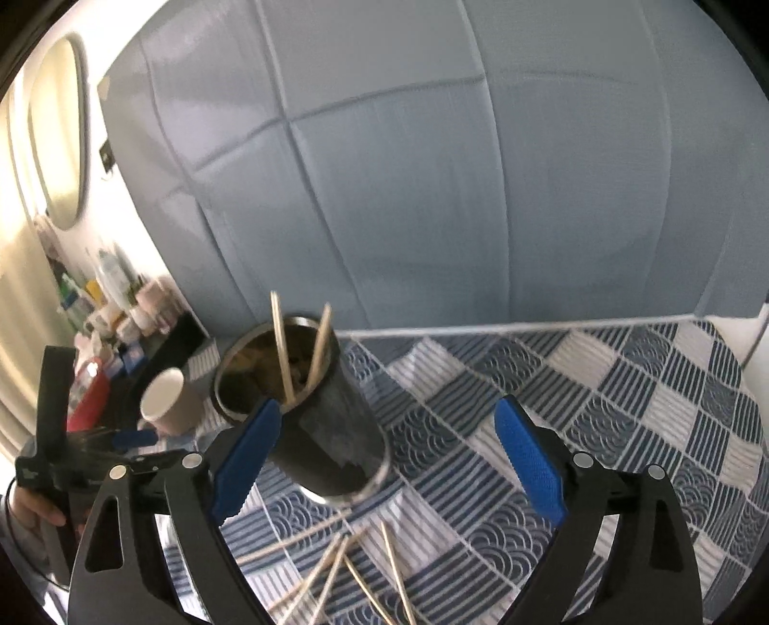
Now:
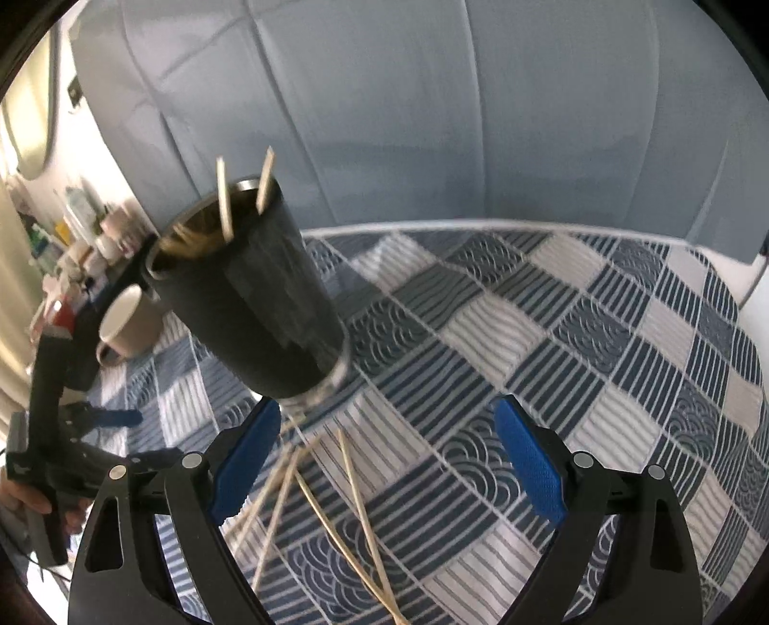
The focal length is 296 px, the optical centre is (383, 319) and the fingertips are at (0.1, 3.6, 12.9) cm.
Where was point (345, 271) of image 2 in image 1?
[382, 378]
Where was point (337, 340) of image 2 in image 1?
[380, 451]
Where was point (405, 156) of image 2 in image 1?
[437, 271]
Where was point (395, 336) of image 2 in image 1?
[429, 443]
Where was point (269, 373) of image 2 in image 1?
[321, 479]
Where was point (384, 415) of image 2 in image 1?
[420, 510]
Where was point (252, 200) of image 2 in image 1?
[307, 340]
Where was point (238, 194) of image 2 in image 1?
[291, 326]
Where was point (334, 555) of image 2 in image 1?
[376, 619]
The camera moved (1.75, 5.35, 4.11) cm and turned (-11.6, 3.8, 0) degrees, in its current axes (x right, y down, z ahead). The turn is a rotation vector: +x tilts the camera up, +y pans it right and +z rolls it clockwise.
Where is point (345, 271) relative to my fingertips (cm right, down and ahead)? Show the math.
In image 1: (382, 378)
Lens distortion: small
Without the rotation = (382, 378) rotated by (11.6, -3.8, 0) degrees = (362, 317)
Shift in y = 317 − 271 = 46 px
Pixels from centre = 317 − 319 = -2 px
Depth = (focal length × move down − pixels from centre × move ahead) / shift = (296 × 5.35 − (-2) × 4.11) / 46 = (1583.6 − (-8.22)) / 46 = 1591.82 / 46 = 34.6 cm
Right of the camera ≈ -4.6 cm
Down from the camera ≈ -5.6 cm
From the fingertips = (right, down, depth) − fingertips = (-4.6, -5.6, 34.6) − (0.1, 3.6, 12.9) = (-4.7, -9.2, 21.7) cm
If I closed now, would that point be between the fingertips? no
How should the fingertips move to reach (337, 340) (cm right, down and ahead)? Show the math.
In image 1: (380, 451)
Lens distortion: too large to triangulate
Estimated depth ≈ 24.5 cm
Right of the camera = (x − centre x) × depth / focal length = (337 − 383) × 24.5 / 296 = -3.8 cm
Down from the camera = (y − centre y) × depth / focal length = (340 − 319) × 24.5 / 296 = 1.7 cm
From the fingertips = (right, down, depth) − fingertips = (-3.8, 1.7, 24.5) − (0.1, 3.6, 12.9) = (-3.9, -1.9, 11.6) cm
If I closed now, would that point be between the fingertips? no
